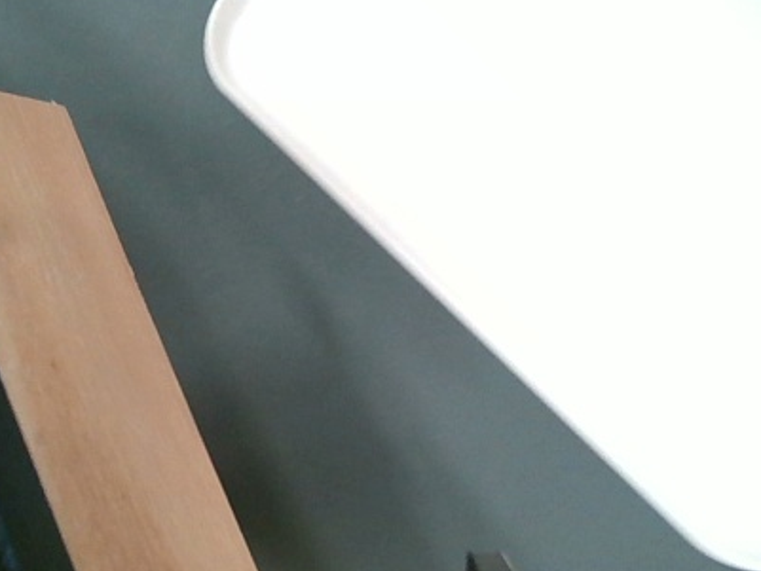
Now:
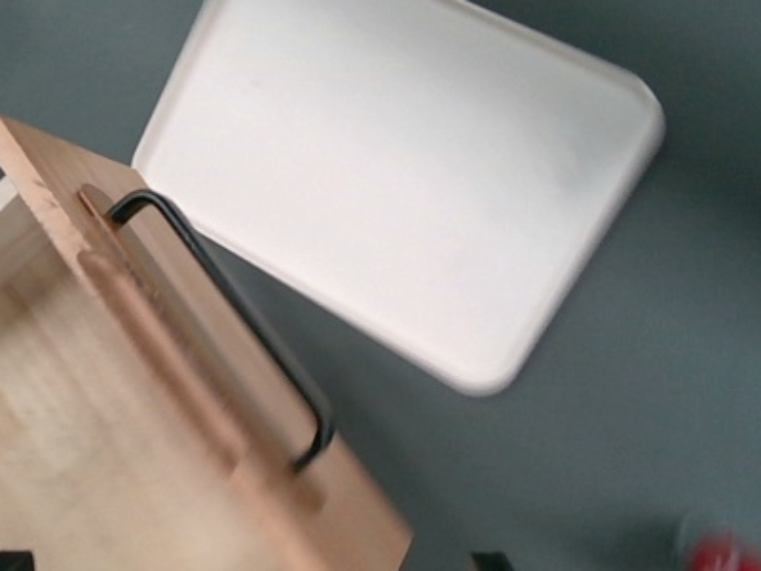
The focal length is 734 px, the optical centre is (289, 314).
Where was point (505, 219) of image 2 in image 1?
out of view
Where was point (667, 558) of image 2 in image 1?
out of view
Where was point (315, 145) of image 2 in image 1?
[573, 41]
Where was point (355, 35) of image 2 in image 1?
out of view
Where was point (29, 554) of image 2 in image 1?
on the gripper
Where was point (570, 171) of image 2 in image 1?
out of view
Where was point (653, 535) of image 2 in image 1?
out of view
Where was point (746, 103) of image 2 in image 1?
out of view
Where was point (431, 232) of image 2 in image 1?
out of view
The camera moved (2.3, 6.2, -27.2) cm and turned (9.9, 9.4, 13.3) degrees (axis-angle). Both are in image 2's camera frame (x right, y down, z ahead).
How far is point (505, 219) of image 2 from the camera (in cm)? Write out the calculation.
Match in image 1: out of view, so can't triangulate
Estimated depth: about 57.7 cm
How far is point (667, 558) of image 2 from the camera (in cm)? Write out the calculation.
Match in image 1: out of view, so can't triangulate
Estimated depth: about 55.6 cm
